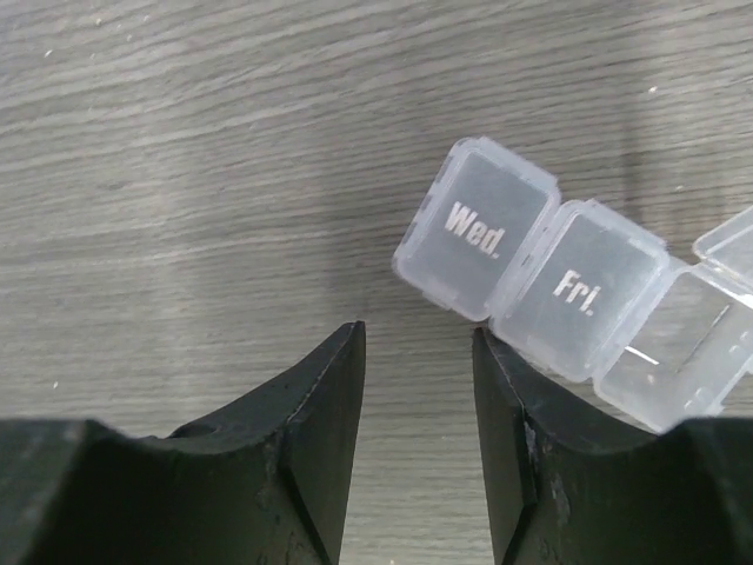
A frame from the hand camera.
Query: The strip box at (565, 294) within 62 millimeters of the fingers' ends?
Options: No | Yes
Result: Yes
